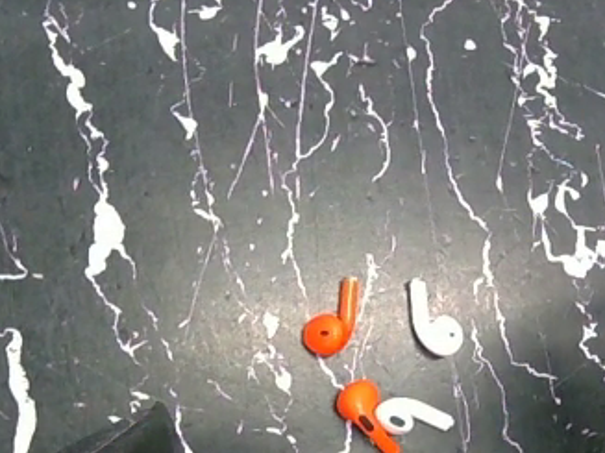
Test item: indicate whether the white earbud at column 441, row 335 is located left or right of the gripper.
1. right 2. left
1

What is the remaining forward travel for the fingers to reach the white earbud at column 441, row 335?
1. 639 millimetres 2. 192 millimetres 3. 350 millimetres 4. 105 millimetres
4

